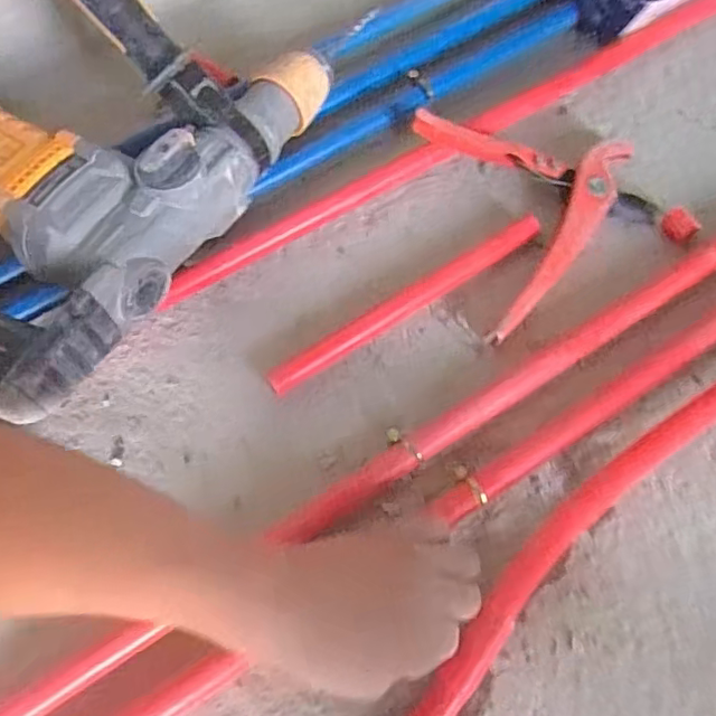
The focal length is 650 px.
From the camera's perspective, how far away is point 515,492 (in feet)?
1.479

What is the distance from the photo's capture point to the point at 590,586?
41.1 centimetres

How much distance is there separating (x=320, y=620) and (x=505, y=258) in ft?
1.021

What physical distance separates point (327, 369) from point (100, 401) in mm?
173

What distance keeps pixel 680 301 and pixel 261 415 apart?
0.325 metres

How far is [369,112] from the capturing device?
1.849 ft

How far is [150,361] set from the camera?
49.7cm

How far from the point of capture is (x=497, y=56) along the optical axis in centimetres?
59.6

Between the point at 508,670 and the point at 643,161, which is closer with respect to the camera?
the point at 508,670

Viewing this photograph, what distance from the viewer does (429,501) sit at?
42.7cm

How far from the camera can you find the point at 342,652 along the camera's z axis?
349 millimetres

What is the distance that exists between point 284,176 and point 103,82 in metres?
0.230

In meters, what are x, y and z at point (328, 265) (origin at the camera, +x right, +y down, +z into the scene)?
(-0.024, -0.075, 0.523)

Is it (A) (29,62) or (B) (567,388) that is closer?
(B) (567,388)

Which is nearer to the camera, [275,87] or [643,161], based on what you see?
[275,87]

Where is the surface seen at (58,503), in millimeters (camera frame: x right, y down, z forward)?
(-144, 70, 310)

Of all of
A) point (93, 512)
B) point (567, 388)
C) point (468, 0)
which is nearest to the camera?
point (93, 512)

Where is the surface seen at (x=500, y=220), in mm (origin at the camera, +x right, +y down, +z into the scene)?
(117, -112, 528)

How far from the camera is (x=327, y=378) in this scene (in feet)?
1.572

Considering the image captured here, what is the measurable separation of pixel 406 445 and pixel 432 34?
40.9 cm

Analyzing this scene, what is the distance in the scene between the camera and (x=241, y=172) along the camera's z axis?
48.1 centimetres

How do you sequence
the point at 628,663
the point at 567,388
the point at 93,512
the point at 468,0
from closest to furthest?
the point at 93,512 → the point at 628,663 → the point at 567,388 → the point at 468,0

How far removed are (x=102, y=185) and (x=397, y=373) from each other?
24.6cm
